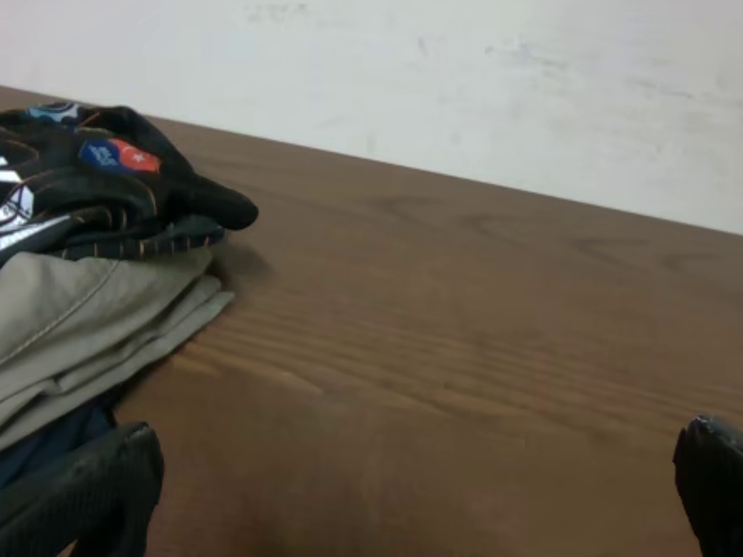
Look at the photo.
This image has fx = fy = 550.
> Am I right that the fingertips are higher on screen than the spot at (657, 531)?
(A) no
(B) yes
B
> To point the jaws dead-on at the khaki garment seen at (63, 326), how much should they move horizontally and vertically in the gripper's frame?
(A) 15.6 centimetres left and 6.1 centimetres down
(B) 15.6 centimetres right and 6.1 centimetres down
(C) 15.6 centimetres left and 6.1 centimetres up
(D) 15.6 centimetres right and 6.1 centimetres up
A
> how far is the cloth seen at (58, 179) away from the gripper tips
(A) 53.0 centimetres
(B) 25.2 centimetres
B
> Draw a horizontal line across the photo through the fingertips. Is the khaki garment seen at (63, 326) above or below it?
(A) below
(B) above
B
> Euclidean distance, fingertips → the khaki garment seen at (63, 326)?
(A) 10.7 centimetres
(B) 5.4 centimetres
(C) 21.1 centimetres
C
